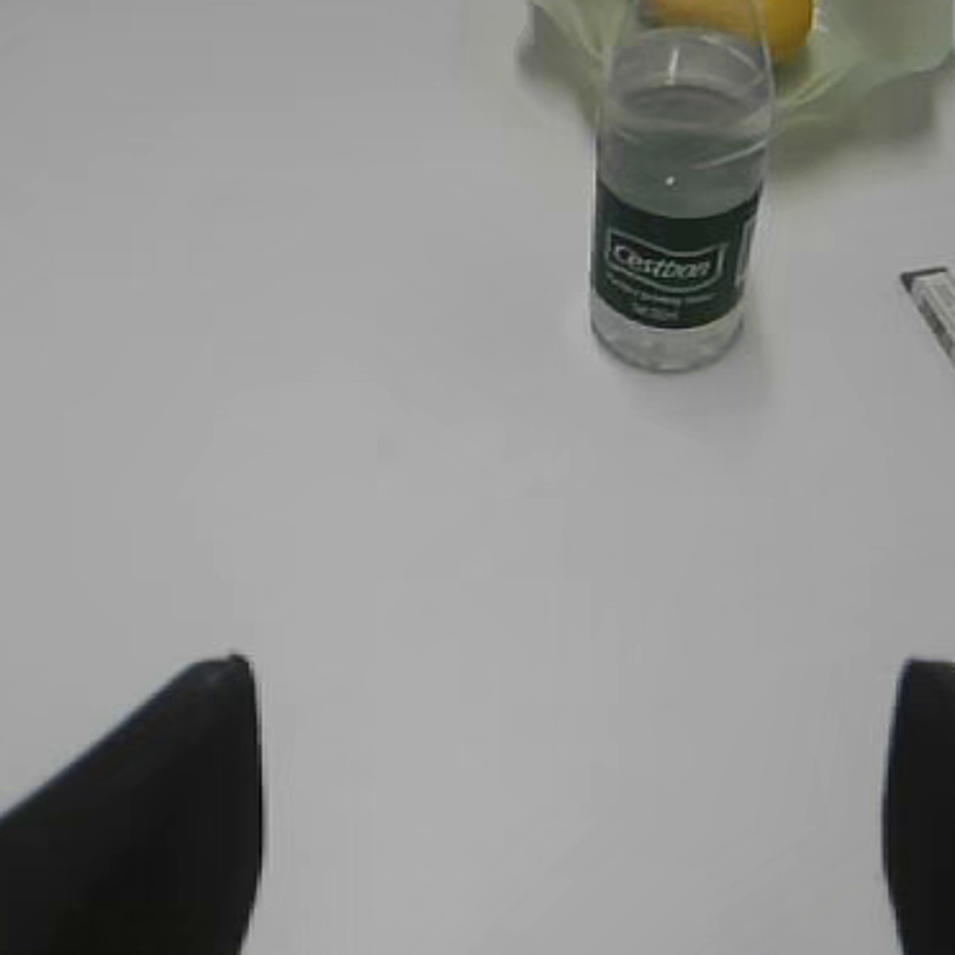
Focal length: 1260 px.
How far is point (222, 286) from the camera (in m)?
0.504
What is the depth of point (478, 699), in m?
0.386
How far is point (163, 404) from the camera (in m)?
0.463
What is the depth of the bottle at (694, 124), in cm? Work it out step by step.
True size ≈ 5.4 cm
Opposite edges: (603, 111), (768, 136)
Size in pixels = √((768 − 603)² + (136 − 111)²) = 167 px
Distance from the camera = focal length × true size ÷ size in pixels = 1260 × 5.4 ÷ 167 = 40.7 cm
